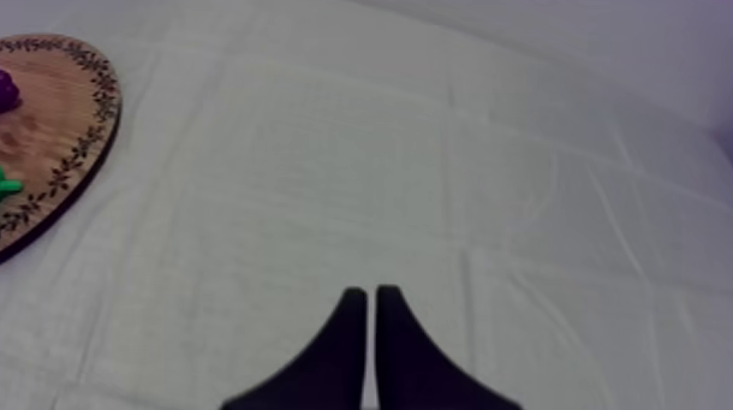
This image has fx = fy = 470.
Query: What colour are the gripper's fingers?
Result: The gripper's fingers look black.
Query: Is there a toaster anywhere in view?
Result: No, there isn't.
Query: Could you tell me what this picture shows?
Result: A gripper's two dark fingers point over a pale, creased cloth, with part of a round wooden board holding a purple object and a green object at the left edge.
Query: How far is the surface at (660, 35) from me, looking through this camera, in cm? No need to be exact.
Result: 56 centimeters
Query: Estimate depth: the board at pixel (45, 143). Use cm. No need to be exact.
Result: 33 centimeters
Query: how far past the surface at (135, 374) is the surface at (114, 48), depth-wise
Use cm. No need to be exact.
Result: 20 centimeters
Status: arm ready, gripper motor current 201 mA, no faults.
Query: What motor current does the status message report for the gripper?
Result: 201 mA
